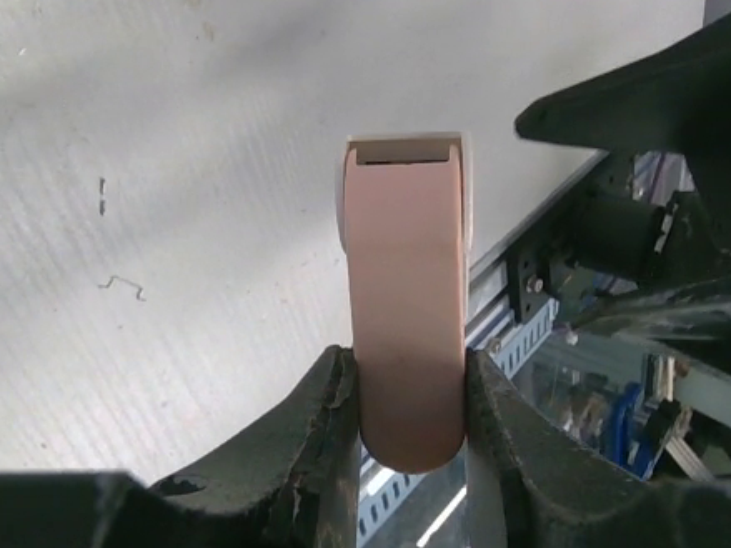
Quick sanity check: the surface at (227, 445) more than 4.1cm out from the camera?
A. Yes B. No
A. Yes

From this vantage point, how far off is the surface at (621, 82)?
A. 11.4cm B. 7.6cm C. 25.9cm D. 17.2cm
D. 17.2cm

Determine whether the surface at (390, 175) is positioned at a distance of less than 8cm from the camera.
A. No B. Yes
A. No

